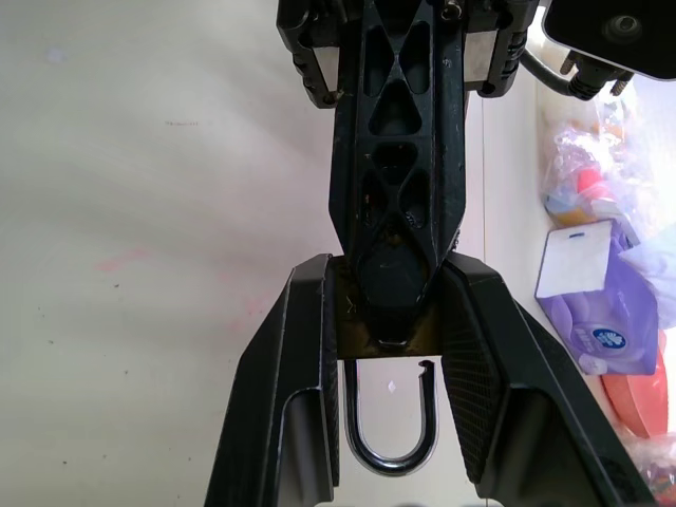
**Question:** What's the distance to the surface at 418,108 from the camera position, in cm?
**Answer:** 8.3cm.

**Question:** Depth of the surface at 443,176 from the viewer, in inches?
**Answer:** 3.3in.

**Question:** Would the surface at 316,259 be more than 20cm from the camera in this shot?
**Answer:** No.

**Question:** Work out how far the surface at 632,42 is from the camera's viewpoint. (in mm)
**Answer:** 110mm.

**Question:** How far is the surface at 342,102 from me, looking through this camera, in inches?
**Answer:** 3.6in.

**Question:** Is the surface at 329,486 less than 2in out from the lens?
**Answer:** No.

